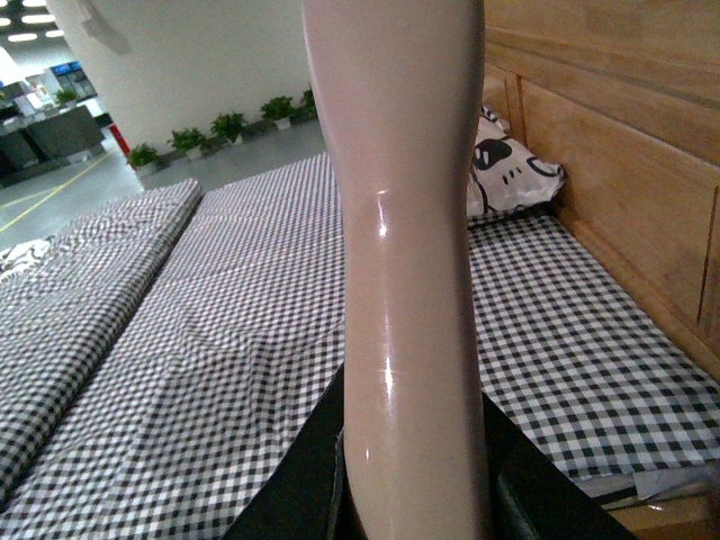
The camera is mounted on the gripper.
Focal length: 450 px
**Question:** The pink brush handle seen at [411, 226] or the spot at pixel [104, 416], farther from camera?
**Answer:** the spot at pixel [104, 416]

**Question:** Guess how far the spot at pixel [560, 222] is from the lens. A rough figure will do. Spell it out.
**Answer:** eighty-five centimetres

**Question:** what is distance of the spot at pixel [208, 269] to the camera
A rough figure will do. Spell it out.
**Answer:** one hundred thirteen centimetres

**Question:** In this picture, how far from the camera is the spot at pixel [208, 437]? A rough figure will do. Spell it out.
**Answer:** sixty-eight centimetres

**Question:** Which one is less deep in the scene, the spot at pixel [194, 295] or the spot at pixel [191, 371]?
**Answer:** the spot at pixel [191, 371]

**Question:** Are the camera and the spot at pixel [198, 212] separated by more than 60 centimetres? Write 1 for yes and 0 for no.
**Answer:** 1

**Question:** Measure how far the pink brush handle seen at [411, 226] and the spot at pixel [198, 212] are from each other. A rough figure will do. Spell it out.
**Answer:** one hundred fifty-one centimetres

